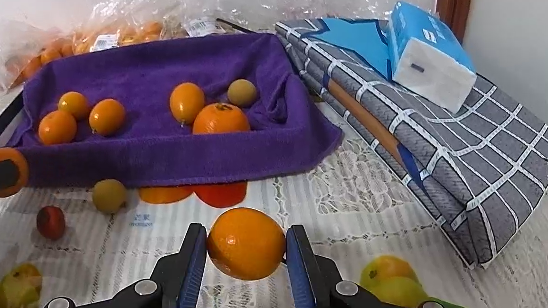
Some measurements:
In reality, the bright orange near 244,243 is 3.0 centimeters wide.
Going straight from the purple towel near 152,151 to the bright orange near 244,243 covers 11.9 centimeters.
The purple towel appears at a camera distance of 19.9 centimeters.
